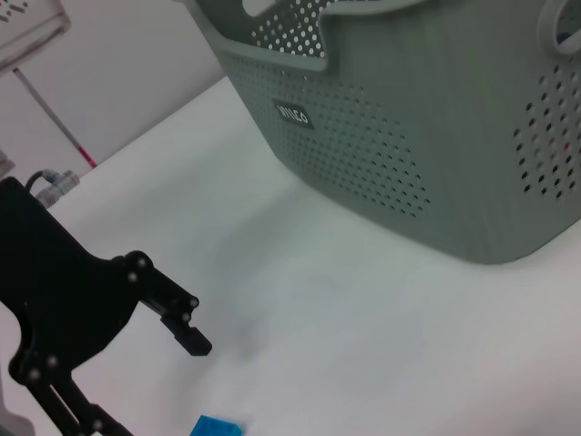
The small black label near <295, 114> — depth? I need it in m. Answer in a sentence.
From the viewpoint of this photo, the small black label near <295, 114> is 0.429 m away.
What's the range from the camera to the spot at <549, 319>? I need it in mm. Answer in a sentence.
The spot at <549, 319> appears at a camera distance of 326 mm.
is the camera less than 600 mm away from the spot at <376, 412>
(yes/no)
yes
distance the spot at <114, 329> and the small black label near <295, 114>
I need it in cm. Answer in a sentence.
The distance separating the spot at <114, 329> and the small black label near <295, 114> is roughly 21.3 cm.
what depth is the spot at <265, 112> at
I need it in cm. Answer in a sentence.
The spot at <265, 112> sits 49.7 cm from the camera.
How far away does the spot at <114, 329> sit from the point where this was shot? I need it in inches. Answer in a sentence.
The spot at <114, 329> lies at roughly 12.2 in from the camera.
